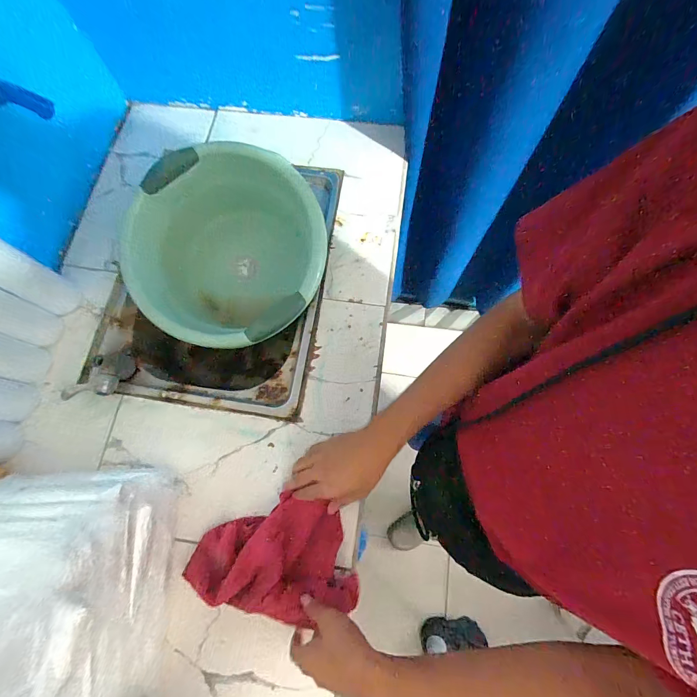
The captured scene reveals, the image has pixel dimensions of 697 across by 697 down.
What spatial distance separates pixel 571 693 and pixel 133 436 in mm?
592

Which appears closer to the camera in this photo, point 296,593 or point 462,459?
point 462,459

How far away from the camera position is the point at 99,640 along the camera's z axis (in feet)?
1.179

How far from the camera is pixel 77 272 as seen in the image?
0.590 m

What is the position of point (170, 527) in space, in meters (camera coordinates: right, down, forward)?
(-0.238, 0.239, 0.459)

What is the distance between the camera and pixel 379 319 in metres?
0.579

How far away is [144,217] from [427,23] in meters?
0.541

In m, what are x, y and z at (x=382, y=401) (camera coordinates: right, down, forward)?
(0.131, 0.201, 1.315)

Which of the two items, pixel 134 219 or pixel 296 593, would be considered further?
pixel 134 219

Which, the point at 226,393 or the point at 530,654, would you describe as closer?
the point at 530,654

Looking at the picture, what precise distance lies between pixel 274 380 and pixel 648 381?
47.1cm

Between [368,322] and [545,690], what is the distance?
1.514 ft

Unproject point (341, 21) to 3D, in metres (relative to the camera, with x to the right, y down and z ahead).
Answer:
(-0.010, -0.451, 0.473)

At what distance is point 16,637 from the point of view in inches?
11.60

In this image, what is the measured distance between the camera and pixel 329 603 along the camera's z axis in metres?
0.434

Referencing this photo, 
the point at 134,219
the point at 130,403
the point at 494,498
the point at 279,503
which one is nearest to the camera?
the point at 494,498

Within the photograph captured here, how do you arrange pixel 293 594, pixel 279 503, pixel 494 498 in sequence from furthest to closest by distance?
1. pixel 279 503
2. pixel 293 594
3. pixel 494 498

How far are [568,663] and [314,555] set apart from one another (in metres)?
0.293

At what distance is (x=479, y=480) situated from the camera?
37.2 cm

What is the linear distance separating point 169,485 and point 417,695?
14.71 inches

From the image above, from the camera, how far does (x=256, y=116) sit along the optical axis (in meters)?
0.698

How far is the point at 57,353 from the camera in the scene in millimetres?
571

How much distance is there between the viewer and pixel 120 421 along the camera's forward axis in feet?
1.765
